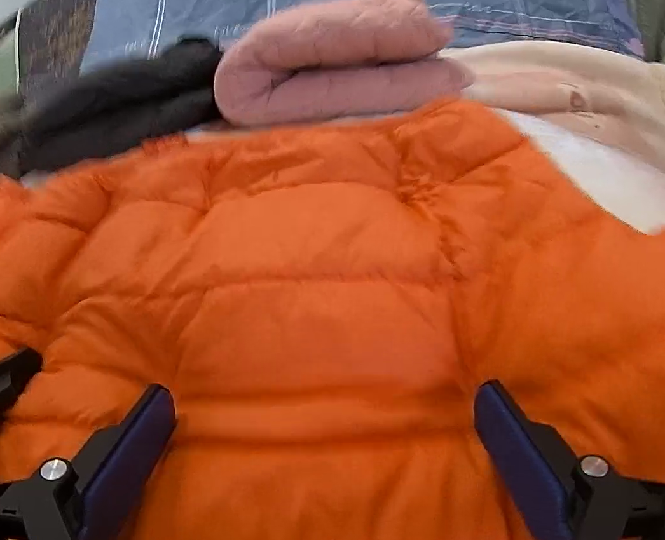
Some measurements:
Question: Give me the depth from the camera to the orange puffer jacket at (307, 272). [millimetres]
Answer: 124 mm

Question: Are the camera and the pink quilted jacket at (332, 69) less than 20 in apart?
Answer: yep

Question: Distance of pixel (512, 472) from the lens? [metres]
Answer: 0.075 m

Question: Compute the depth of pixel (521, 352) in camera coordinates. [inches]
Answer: 4.0 in

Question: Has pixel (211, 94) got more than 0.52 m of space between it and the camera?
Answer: nope

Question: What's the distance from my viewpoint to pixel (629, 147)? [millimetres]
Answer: 403 mm

